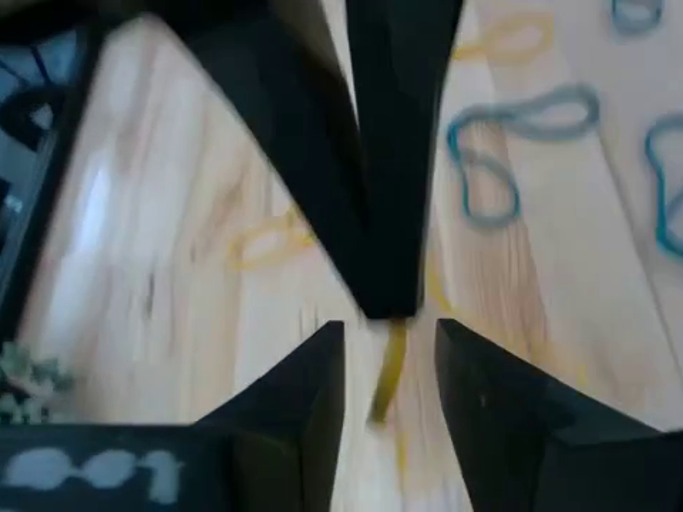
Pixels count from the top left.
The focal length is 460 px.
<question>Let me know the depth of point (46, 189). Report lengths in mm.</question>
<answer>Roughly 444 millimeters.</answer>
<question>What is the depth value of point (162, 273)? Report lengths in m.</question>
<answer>Roughly 0.337 meters.</answer>
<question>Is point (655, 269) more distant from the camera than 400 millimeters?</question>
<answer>No.</answer>
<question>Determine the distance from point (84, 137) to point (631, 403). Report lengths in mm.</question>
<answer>Roughly 511 millimeters.</answer>
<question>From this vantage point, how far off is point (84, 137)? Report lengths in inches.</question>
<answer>Roughly 18.6 inches.</answer>
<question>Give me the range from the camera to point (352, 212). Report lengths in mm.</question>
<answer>Roughly 77 millimeters.</answer>
